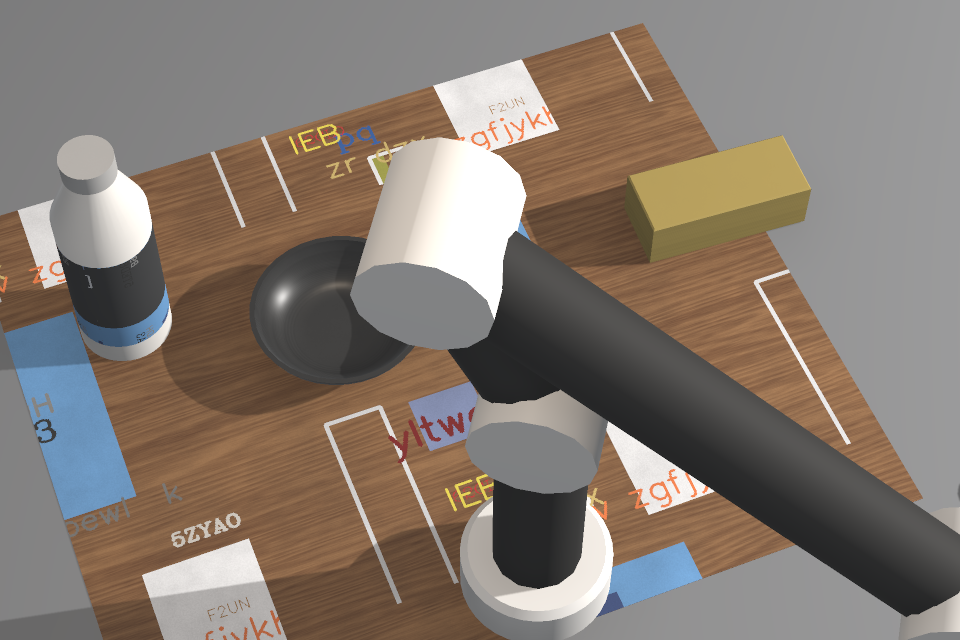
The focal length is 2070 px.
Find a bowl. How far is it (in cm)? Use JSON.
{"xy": [320, 316], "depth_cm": 121.3}
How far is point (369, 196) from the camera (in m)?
1.268
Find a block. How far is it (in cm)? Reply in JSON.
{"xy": [716, 198], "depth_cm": 122.6}
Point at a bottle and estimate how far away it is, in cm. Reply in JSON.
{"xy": [109, 253], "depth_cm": 111.4}
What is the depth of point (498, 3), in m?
1.358
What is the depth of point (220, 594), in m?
1.116
